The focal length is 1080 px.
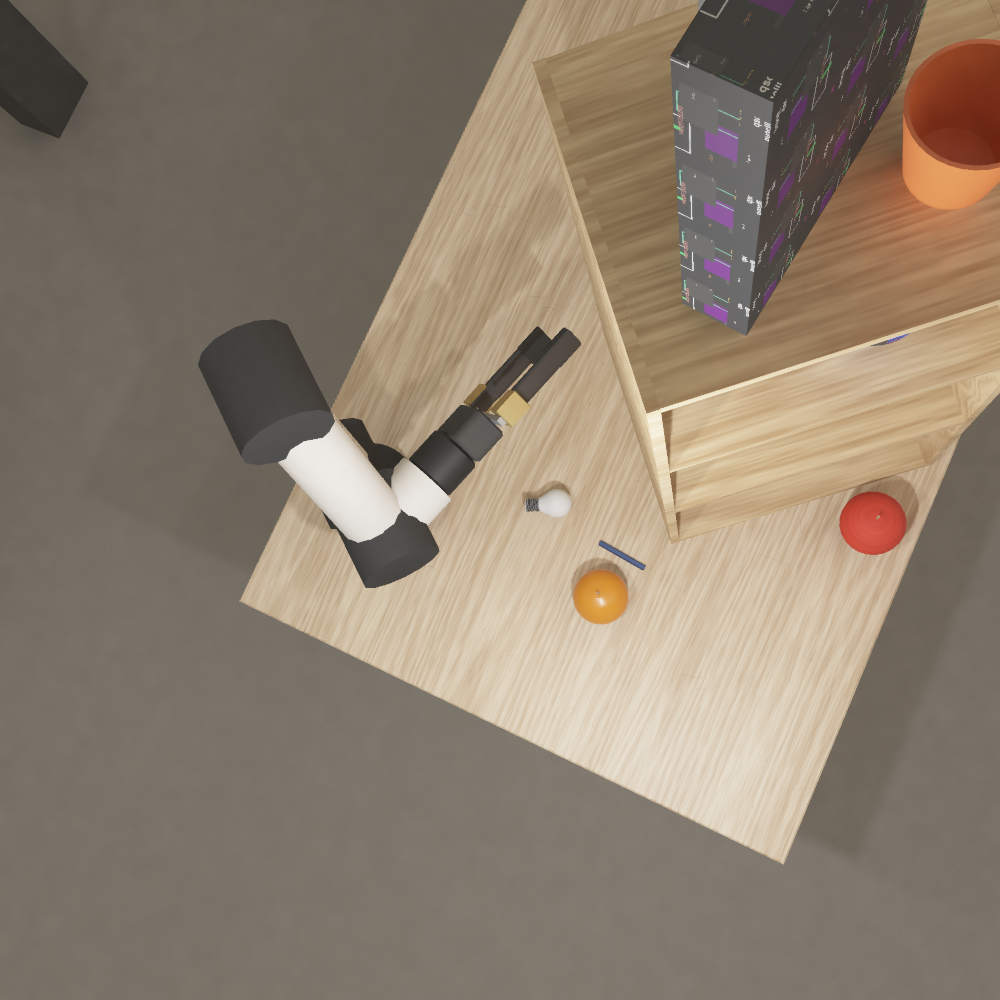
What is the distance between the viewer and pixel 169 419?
2330 millimetres

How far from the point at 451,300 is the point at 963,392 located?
62.7cm

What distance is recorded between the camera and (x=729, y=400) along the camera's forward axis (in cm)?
88.6

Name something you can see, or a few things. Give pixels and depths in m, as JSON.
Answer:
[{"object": "bulb", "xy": [550, 503], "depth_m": 1.258}]

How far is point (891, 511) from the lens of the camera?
1.16 metres

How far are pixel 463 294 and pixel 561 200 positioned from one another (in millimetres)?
171

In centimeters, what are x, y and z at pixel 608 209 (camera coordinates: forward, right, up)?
(73.5, 7.4, 19.8)

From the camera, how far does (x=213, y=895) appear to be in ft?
6.95

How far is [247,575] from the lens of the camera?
7.317 ft

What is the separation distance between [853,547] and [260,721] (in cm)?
136.8

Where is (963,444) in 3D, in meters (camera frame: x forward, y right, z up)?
(2.020, 0.866, 0.104)

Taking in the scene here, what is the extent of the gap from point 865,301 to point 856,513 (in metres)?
0.52

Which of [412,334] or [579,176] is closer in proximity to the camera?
[579,176]

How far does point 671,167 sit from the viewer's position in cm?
73.3

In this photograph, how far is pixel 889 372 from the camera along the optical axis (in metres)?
0.87

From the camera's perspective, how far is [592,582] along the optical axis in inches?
47.58

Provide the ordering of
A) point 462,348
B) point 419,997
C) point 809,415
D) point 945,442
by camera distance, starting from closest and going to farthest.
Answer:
point 809,415 < point 945,442 < point 462,348 < point 419,997

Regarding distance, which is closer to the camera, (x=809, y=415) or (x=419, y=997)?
(x=809, y=415)
